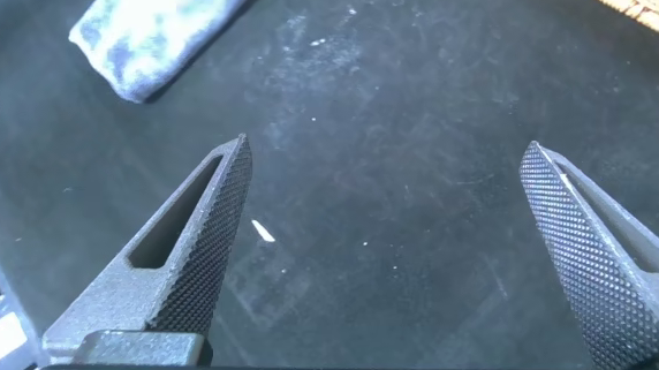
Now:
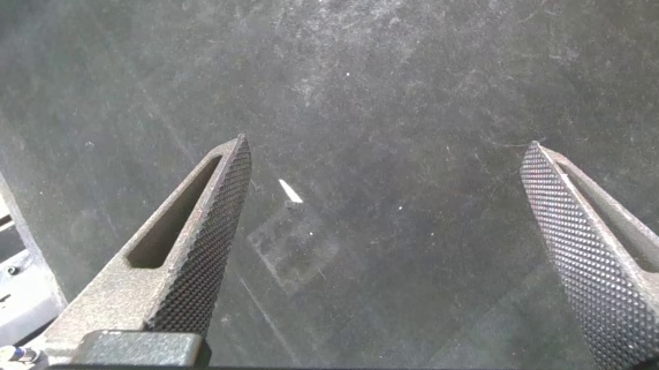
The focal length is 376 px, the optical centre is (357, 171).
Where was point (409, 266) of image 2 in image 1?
[375, 299]
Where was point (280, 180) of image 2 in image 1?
[253, 221]
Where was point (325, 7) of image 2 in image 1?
[291, 56]
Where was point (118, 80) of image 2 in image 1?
[95, 127]
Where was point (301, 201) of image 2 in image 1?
[273, 240]
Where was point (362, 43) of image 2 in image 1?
[325, 89]
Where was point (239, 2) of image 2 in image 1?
[210, 52]
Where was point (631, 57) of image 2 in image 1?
[563, 100]
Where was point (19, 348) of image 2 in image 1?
out of view
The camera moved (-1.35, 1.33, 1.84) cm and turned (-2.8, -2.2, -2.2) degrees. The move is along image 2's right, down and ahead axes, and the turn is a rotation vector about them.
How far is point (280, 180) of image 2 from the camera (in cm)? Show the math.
In image 1: (253, 221)
Lens distortion: small
With the camera's turn undone = (253, 221) rotated by (2.8, 2.2, 2.2) degrees = (267, 198)
Shift in y = 198 - 180 = 18 px
Pixels from centre = 198 - 171 = 27 px
Depth = (focal length * move down - pixels from centre * move ahead) / shift = (376 * 1.33 - 27 * 1.84) / 18 = (500.08 - 49.68) / 18 = 450.4 / 18 = 25.0 cm
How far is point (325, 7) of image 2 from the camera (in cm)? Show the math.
In image 1: (291, 56)
Lens distortion: small
With the camera's turn undone = (291, 56) rotated by (2.8, 2.2, 2.2) degrees = (310, 34)
Shift in y = 34 - 7 = 27 px
Pixels from centre = 34 - 171 = -137 px
Depth = (focal length * move down - pixels from centre * move ahead) / shift = (376 * 1.33 - (-137) * 1.84) / 27 = (500.08 - (-252.08)) / 27 = 752.16 / 27 = 27.9 cm
